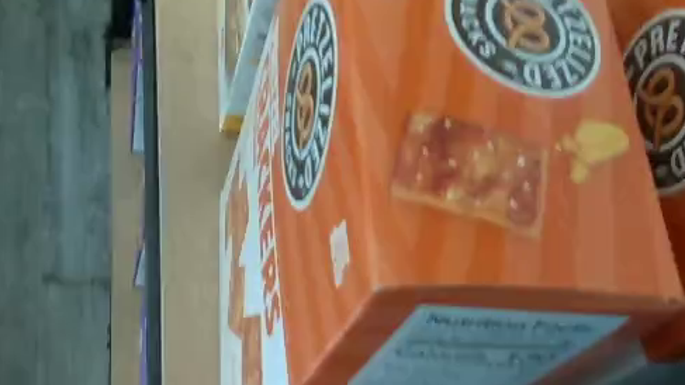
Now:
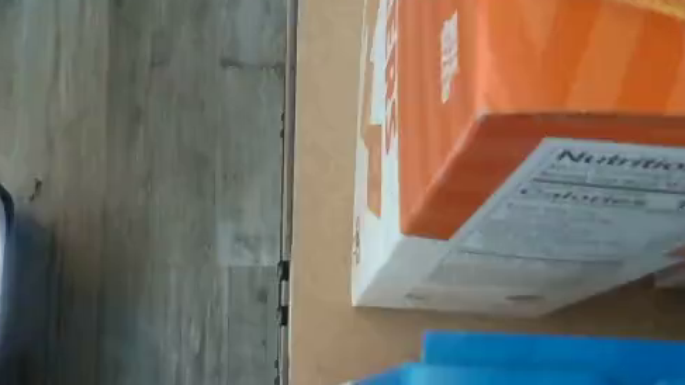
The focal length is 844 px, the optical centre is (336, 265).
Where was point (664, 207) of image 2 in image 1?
[498, 360]
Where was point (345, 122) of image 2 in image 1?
[208, 320]
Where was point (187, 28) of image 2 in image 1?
[8, 247]
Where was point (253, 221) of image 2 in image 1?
out of view
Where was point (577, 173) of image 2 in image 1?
[438, 334]
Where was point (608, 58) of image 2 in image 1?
[457, 250]
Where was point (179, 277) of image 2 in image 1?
out of view
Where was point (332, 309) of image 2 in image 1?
out of view
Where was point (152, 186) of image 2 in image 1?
out of view
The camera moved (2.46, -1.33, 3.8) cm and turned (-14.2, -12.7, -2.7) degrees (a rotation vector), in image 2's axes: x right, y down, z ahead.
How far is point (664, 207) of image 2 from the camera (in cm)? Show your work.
In image 1: (498, 360)
Lens distortion: small
Without the rotation = (498, 360) rotated by (14.2, 12.7, 2.7) degrees = (705, 161)
Shift in y = 161 − 207 = -46 px
Pixels from centre = 161 − 265 = -104 px
Depth = (focal length × move down − pixels from centre × move ahead) / shift = (844 × (-1.33) − (-104) × 3.8) / (-46) = (-1122.52 − (-395.2)) / (-46) = -727.32 / (-46) = 15.8 cm
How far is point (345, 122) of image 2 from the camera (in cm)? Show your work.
In image 1: (208, 320)
Lens distortion: small
Without the rotation = (208, 320) rotated by (14.2, 12.7, 2.7) degrees = (399, 107)
Shift in x = 399 − 345 = 54 px
Pixels from centre = 399 − 336 = 63 px
Depth = (focal length × move right − pixels from centre × move ahead) / shift = (844 × 2.46 − 63 × 3.8) / 54 = (2076.24 − 239.4) / 54 = 1836.84 / 54 = 34.0 cm
